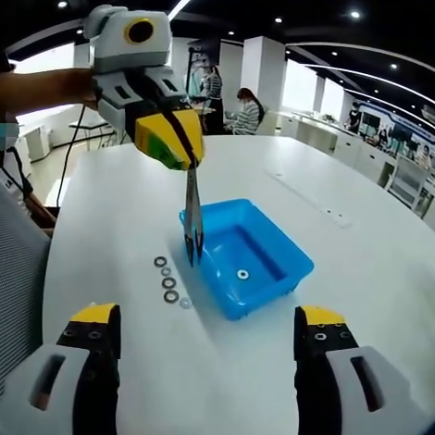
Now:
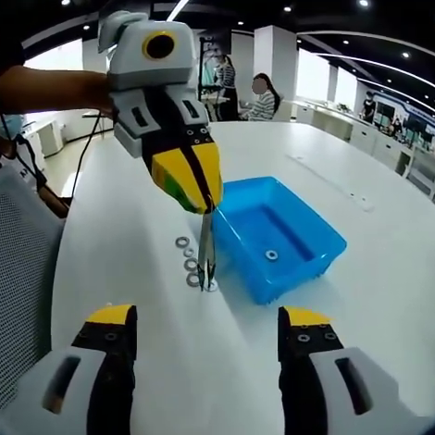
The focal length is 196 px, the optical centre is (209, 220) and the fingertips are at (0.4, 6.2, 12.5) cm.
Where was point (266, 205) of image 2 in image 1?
[240, 226]
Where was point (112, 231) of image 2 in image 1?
[96, 247]
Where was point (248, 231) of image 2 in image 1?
[221, 252]
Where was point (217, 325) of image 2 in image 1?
[194, 339]
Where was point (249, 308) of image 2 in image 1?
[221, 324]
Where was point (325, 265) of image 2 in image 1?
[293, 284]
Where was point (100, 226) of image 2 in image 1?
[85, 241]
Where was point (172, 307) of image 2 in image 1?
[151, 322]
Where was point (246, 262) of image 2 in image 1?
[218, 281]
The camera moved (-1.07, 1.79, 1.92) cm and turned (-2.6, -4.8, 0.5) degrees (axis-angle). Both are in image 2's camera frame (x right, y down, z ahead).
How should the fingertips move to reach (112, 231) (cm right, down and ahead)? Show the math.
Match in image 1: (96, 247)
Lens distortion: too large to triangulate
Depth ≈ 27.2 cm
Right of the camera ≈ -14.7 cm
Down from the camera ≈ 1.7 cm
From the fingertips = (right, down, depth) − fingertips = (-14.7, 1.7, 27.2) − (0.4, 6.2, 12.5) = (-15.1, -4.5, 14.7) cm
Between the fingers? no
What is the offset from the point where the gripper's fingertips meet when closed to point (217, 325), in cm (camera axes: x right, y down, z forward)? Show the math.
Match in image 1: (194, 339)
Lens distortion: too large to triangulate
Depth ≈ 17.4 cm
Right of the camera ≈ 0.9 cm
Down from the camera ≈ 10.3 cm
From the fingertips = (right, down, depth) − fingertips = (0.9, 10.3, 17.4) − (0.4, 6.2, 12.5) = (0.5, 4.1, 4.9) cm
Between the fingers? no
